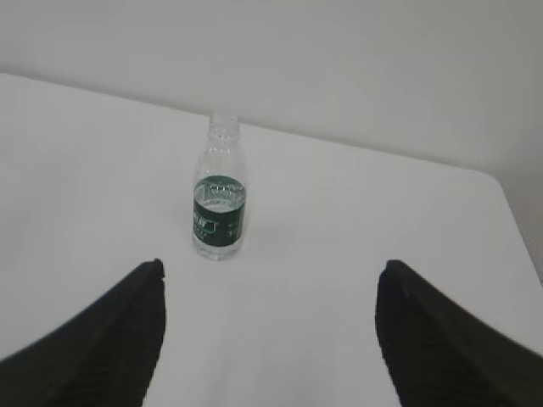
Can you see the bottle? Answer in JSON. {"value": true}
